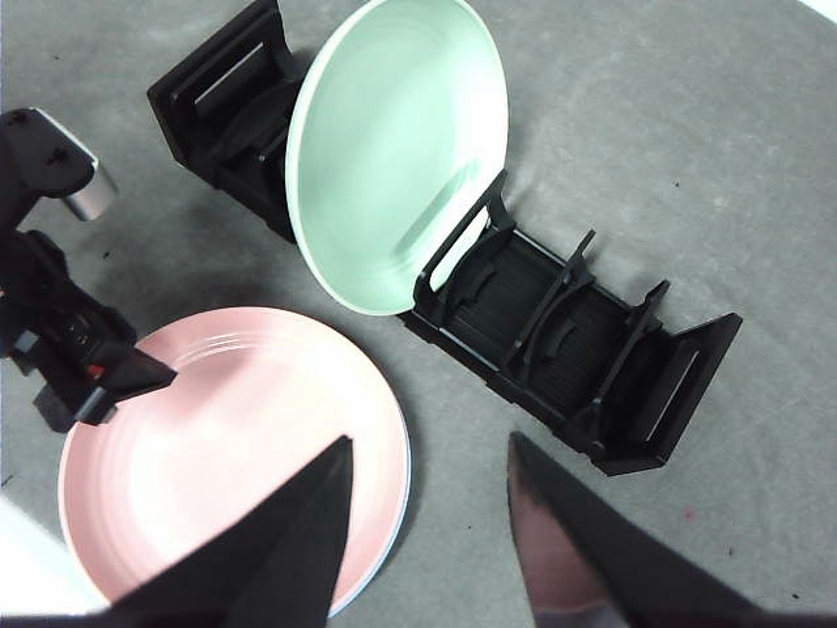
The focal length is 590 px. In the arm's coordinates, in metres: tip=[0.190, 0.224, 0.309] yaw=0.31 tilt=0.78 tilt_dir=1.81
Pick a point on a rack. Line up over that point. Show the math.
Rack: pixel (564, 327)
Going straight down, the gripper lands at: (395, 529)
Offset right in the picture ≈ 0.123 m
Offset up in the picture ≈ 0.143 m
Picture right, in the arm's axes = (cos(yaw), sin(yaw)) = (cos(0.31), sin(0.31)) = (0.952, 0.305)
Picture up, in the arm's axes = (-sin(yaw), cos(yaw)) = (-0.305, 0.952)
Move = offset right × picture right + offset up × picture up = 0.123 × (0.952, 0.305) + 0.143 × (-0.305, 0.952) = (0.073, 0.174) m
New position = tip + move = (0.190, 0.224) + (0.073, 0.174) = (0.263, 0.398) m
Distance to move = √(0.073² + 0.174²) = 0.189 m
Lined up already (within 0.02 m)? 0.189 ≥ 0.02, so no
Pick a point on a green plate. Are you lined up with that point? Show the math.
Green plate: pixel (392, 151)
Going straight down, the gripper lands at: (395, 529)
Offset right in the picture ≈ -0.010 m
Offset up in the picture ≈ 0.230 m
Picture right, in the arm's axes = (cos(yaw), sin(yaw)) = (cos(0.31), sin(0.31)) = (0.952, 0.305)
Picture up, in the arm's axes = (-sin(yaw), cos(yaw)) = (-0.305, 0.952)
Move = offset right × picture right + offset up × picture up = -0.010 × (0.952, 0.305) + 0.230 × (-0.305, 0.952) = (-0.080, 0.216) m
New position = tip + move = (0.190, 0.224) + (-0.080, 0.216) = (0.110, 0.440) m
Distance to move = √((-0.080)² + 0.216²) = 0.230 m
Lined up (within 0.02 m)? 0.230 ≥ 0.02, so no
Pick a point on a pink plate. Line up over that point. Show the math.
Pink plate: pixel (224, 452)
Going straight down, the gripper lands at: (395, 529)
Offset right in the picture ≈ -0.113 m
Offset up in the picture ≈ 0.047 m
Picture right, in the arm's axes = (cos(yaw), sin(yaw)) = (cos(0.31), sin(0.31)) = (0.952, 0.305)
Picture up, in the arm's axes = (-sin(yaw), cos(yaw)) = (-0.305, 0.952)
Move = offset right × picture right + offset up × picture up = -0.113 × (0.952, 0.305) + 0.047 × (-0.305, 0.952) = (-0.122, 0.010) m
New position = tip + move = (0.190, 0.224) + (-0.122, 0.010) = (0.068, 0.234) m
Distance to move = √((-0.122)² + 0.010²) = 0.122 m
Lined up already (within 0.02 m)? 0.122 ≥ 0.02, so no
